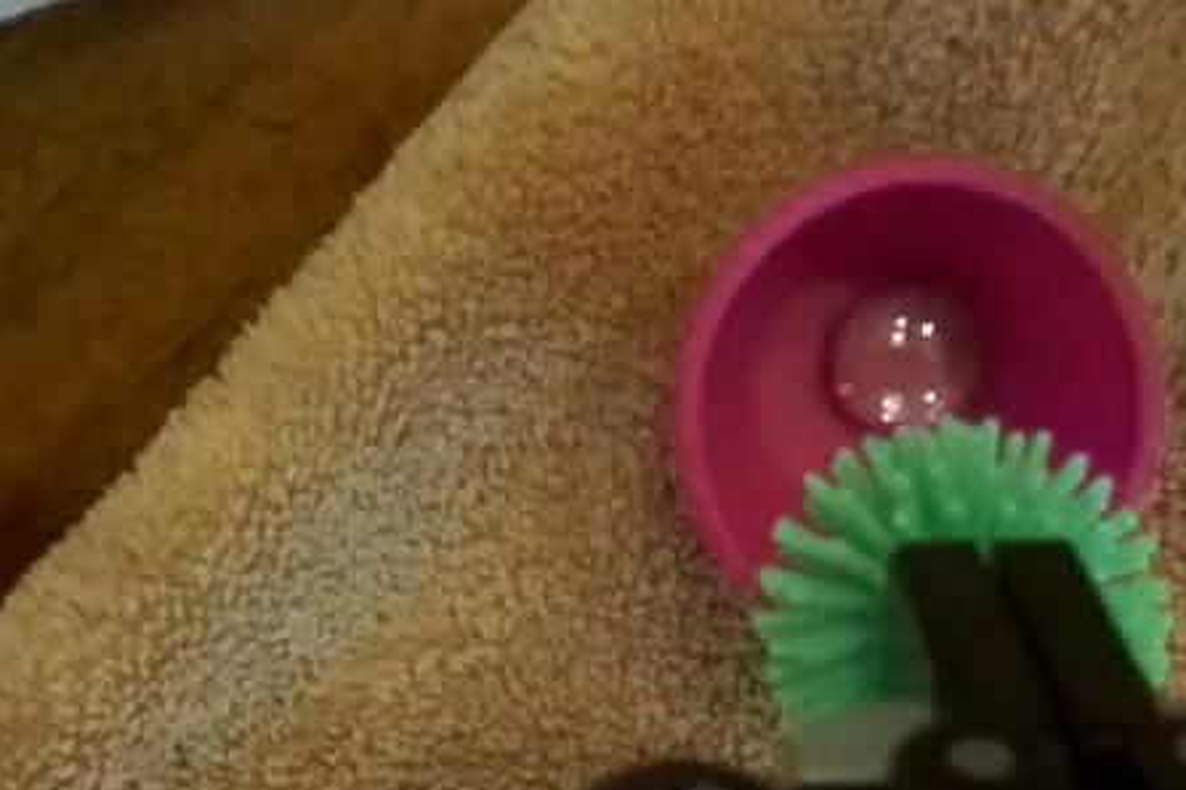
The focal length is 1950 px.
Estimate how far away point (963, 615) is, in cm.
15.0
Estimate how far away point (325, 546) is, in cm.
25.9
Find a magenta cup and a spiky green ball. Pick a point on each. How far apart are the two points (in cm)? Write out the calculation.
Magenta cup: pixel (921, 301), depth ≈ 25.3 cm
Spiky green ball: pixel (945, 480), depth ≈ 17.8 cm
Difference across the image ≈ 2.2 cm
Depth difference = 25.3 - 17.8 = 7.5 cm
Straight-line distance = √(difference across the image² + depth difference²) = √(2.2² + 7.5²) = 7.8 cm
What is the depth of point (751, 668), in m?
0.267
